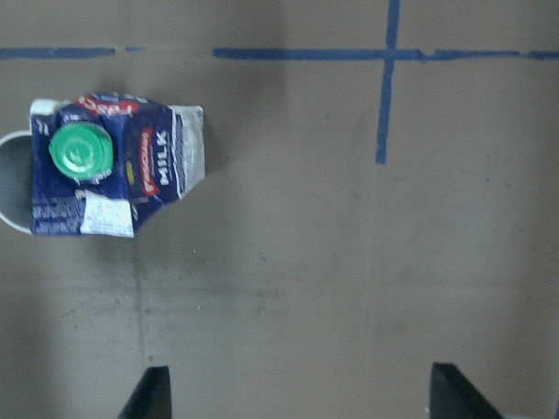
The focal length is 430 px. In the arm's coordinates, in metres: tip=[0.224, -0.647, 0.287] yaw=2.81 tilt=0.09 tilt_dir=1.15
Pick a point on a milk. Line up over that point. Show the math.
Milk: at (107, 180)
Going straight down, the gripper lands at: (281, 225)
Gap right in the image ≈ -0.102 m
Gap up in the image ≈ 0.068 m
Image right, in the arm's axes = (cos(yaw), sin(yaw)) = (cos(2.81), sin(2.81)) = (-0.946, 0.326)
Image up, in the arm's axes = (-sin(yaw), cos(yaw)) = (-0.326, -0.946)
Move = gap right × image right + gap up × image up = -0.102 × (-0.946, 0.326) + 0.068 × (-0.326, -0.946) = (0.074, -0.098) m
Target = tip + move = (0.224, -0.647) + (0.074, -0.098) = (0.298, -0.745) m
Distance to move = √(0.074² + (-0.098)²) = 0.123 m
Lined up to begin with (within 0.02 m)? 0.123 ≥ 0.02, so no
